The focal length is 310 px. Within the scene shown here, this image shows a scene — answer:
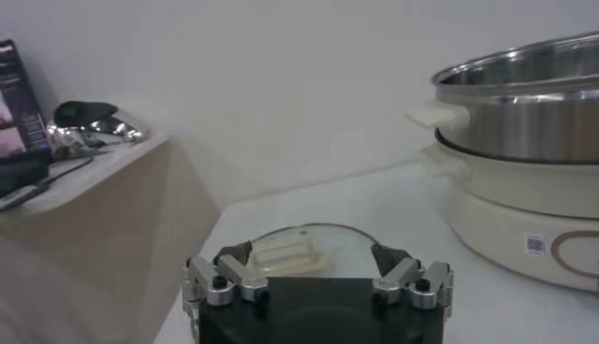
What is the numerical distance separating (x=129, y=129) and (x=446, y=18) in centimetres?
68.4

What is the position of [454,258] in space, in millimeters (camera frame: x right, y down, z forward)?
(199, 110, 399)

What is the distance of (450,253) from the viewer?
1.338ft

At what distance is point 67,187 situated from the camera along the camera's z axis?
0.428 metres

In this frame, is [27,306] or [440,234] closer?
[440,234]

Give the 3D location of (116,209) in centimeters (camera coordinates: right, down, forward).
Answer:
(-47.5, 9.3, 78.6)

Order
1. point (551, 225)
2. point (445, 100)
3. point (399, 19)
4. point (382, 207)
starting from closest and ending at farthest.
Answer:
point (551, 225) < point (445, 100) < point (382, 207) < point (399, 19)

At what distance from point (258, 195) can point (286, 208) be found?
0.128m

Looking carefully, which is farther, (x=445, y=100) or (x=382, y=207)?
(x=382, y=207)

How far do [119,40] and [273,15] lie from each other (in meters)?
0.334

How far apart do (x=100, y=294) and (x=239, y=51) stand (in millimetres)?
796

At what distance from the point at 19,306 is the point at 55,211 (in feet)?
1.267

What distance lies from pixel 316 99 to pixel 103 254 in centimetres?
71.1

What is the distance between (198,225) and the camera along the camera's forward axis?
793mm

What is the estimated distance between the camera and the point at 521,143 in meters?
0.279

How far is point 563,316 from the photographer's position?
11.51 inches

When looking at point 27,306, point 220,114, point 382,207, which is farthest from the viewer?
point 27,306

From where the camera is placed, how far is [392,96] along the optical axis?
2.161 ft

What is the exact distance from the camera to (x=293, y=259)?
1.362ft

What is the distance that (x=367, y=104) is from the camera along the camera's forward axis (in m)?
0.667

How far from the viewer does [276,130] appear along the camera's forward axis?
27.47 inches

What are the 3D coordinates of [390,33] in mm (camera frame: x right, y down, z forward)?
(179, -282, 614)

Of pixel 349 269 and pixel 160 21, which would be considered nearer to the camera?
pixel 349 269
